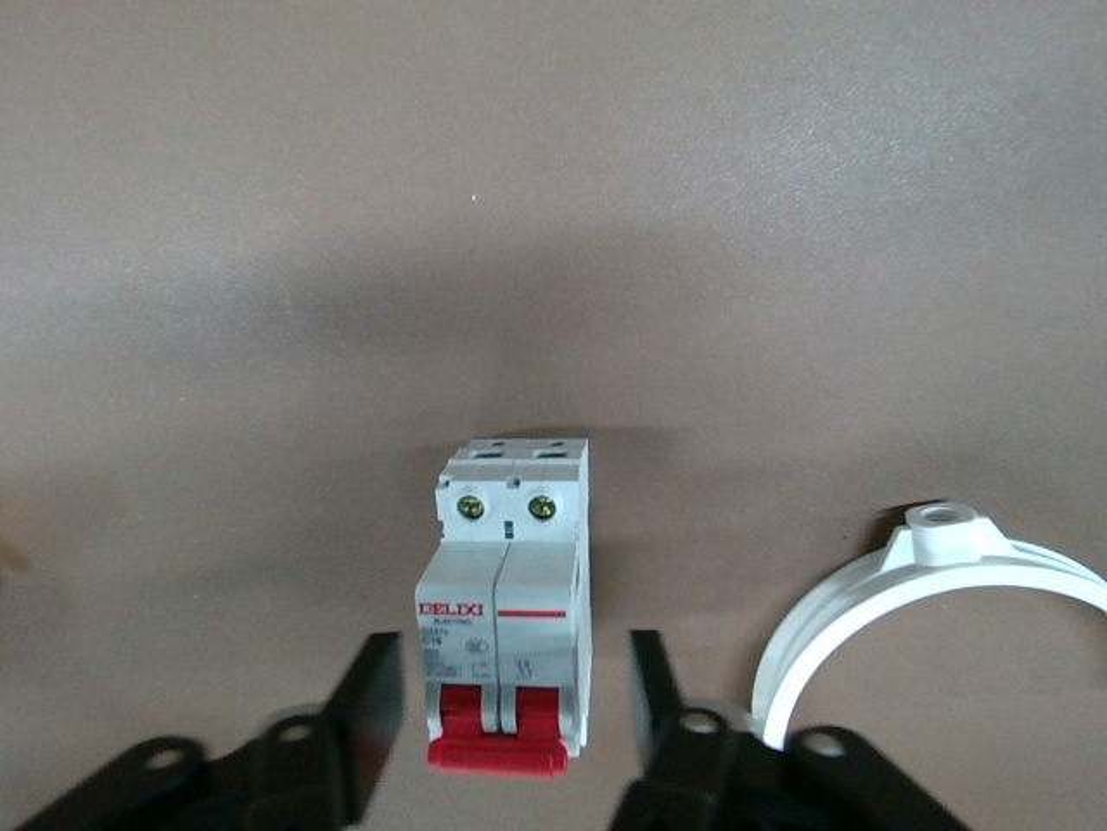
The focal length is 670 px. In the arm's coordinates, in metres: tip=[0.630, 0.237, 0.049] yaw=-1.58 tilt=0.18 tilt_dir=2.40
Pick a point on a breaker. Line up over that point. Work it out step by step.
Breaker: pixel (504, 606)
Going straight down, the gripper lands at: (513, 662)
Gap right in the picture ≈ 0.001 m
Gap up in the picture ≈ 0.022 m
Picture right, in the arm's axes = (cos(yaw), sin(yaw)) = (cos(-1.58), sin(-1.58)) = (-0.009, -1.000)
Picture up, in the arm's axes = (-sin(yaw), cos(yaw)) = (1.000, -0.009)
Move = gap right × picture right + gap up × picture up = 0.001 × (-0.009, -1.000) + 0.022 × (1.000, -0.009) = (0.022, -0.001) m
New position = tip + move = (0.630, 0.237) + (0.022, -0.001) = (0.652, 0.236) m
Distance to move = √(0.022² + (-0.001)²) = 0.022 m
Lined up to begin with (within 0.02 m)? 0.022 ≥ 0.02, so no
